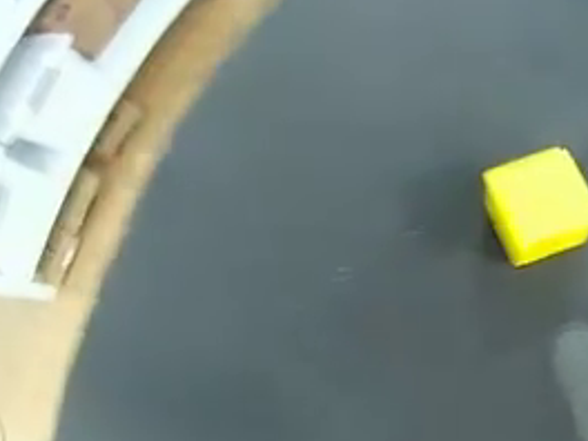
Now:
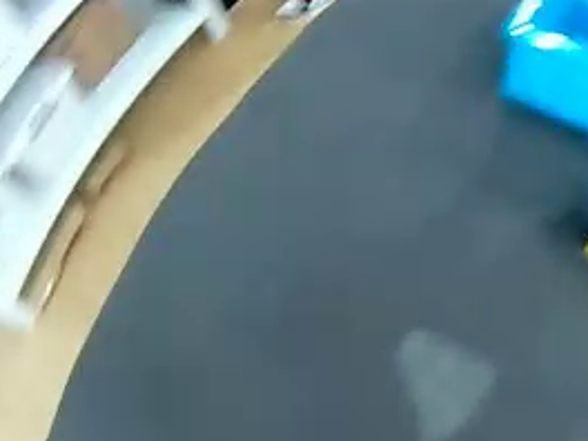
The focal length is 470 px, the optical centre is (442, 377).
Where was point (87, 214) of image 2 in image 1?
[103, 181]
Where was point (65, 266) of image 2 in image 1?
[83, 235]
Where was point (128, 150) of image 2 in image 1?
[141, 112]
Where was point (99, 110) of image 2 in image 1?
[105, 74]
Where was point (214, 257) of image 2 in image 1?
[254, 214]
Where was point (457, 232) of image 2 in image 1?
out of view
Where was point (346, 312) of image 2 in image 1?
[471, 293]
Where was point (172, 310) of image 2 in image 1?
[195, 298]
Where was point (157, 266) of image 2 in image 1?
[169, 234]
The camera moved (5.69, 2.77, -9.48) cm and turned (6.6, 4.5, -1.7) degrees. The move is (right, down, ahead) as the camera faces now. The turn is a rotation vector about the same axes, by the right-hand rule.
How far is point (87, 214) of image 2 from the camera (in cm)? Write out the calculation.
Match in image 1: (103, 181)
Lens distortion: too large to triangulate
Depth by eye ≈ 107.9 cm
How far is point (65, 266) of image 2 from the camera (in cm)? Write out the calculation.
Match in image 1: (83, 235)
Lens distortion: too large to triangulate
Depth by eye ≈ 106.3 cm
